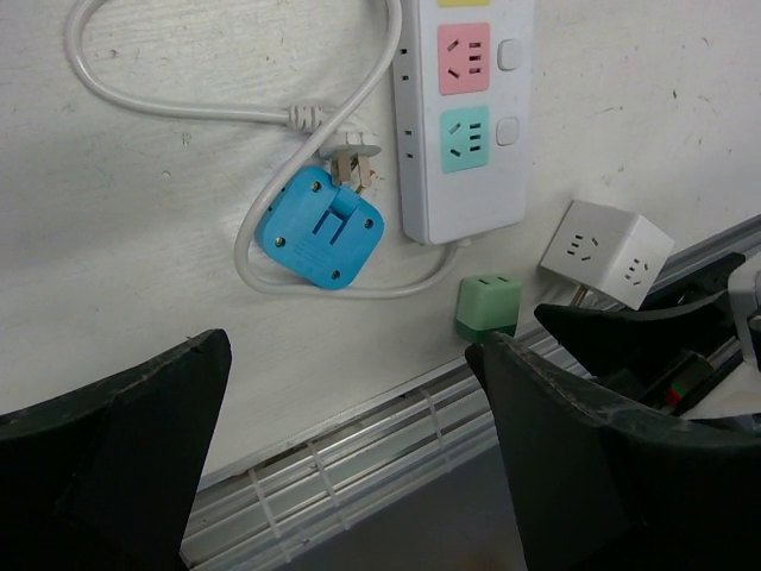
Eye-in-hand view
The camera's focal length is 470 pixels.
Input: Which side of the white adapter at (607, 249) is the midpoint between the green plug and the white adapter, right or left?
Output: left
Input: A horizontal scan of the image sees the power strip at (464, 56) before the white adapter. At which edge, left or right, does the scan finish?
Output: right
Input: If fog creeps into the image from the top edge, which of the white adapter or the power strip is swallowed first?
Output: the power strip
